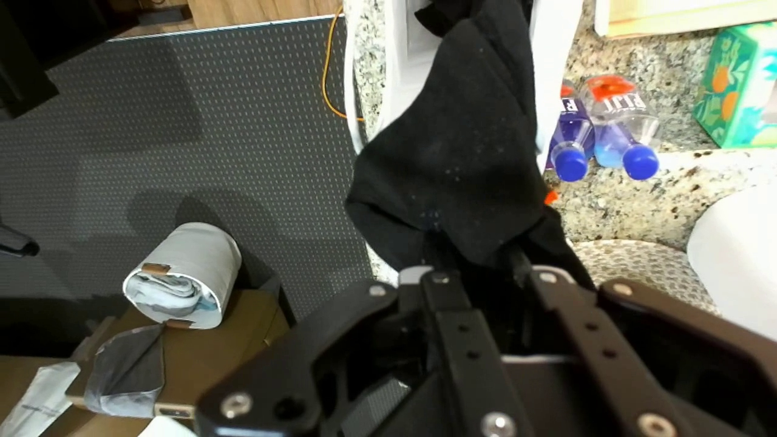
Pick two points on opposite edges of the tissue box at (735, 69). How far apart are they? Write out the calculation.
Physical size ~ 13.0 cm
Endpoints: (735, 27), (735, 147)
Size in pixels = 147 - 27 = 120 px
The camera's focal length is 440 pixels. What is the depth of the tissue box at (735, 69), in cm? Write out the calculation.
Depth = focal length * physical size / size in pixels = 440 * 13.0 / 120 = 47.7 cm
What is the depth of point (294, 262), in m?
2.108
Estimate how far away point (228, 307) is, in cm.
209.6
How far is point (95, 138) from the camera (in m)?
1.811
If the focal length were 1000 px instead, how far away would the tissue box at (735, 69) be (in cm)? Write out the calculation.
Depth = focal length * physical size / size in pixels = 1000 * 13.0 / 120 = 108.3 cm
